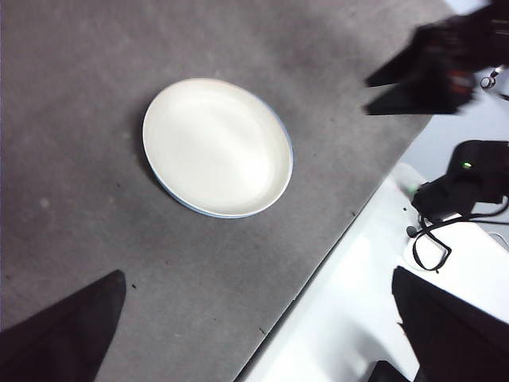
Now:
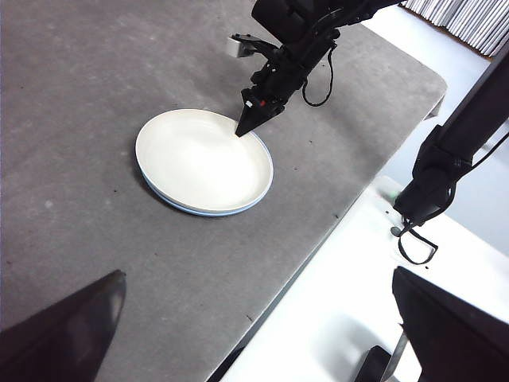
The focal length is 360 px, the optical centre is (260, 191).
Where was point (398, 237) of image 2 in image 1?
[413, 239]
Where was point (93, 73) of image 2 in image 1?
[83, 20]
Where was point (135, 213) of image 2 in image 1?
[142, 213]
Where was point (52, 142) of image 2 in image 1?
[41, 119]
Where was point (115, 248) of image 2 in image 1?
[123, 257]
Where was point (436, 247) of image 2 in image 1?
[449, 250]
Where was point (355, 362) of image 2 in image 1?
[361, 373]
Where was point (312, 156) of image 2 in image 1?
[332, 139]
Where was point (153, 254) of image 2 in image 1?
[163, 262]
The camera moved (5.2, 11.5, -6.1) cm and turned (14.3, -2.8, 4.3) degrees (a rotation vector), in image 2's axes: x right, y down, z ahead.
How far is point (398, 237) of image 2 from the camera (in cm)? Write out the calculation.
Same point in image 1: (413, 239)
Lens distortion: small
Corrected for the turn = (413, 239) rotated by (-14.3, 2.8, -4.3) degrees = (452, 324)
Parallax in y = 324 - 237 = 87 px
Pixels from centre = 324 - 191 = 133 px
Depth = (focal length · move down - pixels from centre · move ahead) / parallax = (360 · 11.5 - 133 · (-6.1)) / 87 = (4140 - (-811.3)) / 87 = 4951.3 / 87 = 56.9 cm
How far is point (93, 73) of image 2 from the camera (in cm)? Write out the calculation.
Same point in image 1: (83, 20)
Lens distortion: small
Corrected for the turn = (83, 20) rotated by (-14.3, 2.8, -4.3) degrees = (109, 134)
Parallax in y = 134 - 73 = 61 px
Pixels from centre = 134 - 191 = -57 px
Depth = (focal length · move down - pixels from centre · move ahead) / parallax = (360 · 11.5 - (-57) · (-6.1)) / 61 = (4140 - 347.7) / 61 = 3792.3 / 61 = 62.2 cm
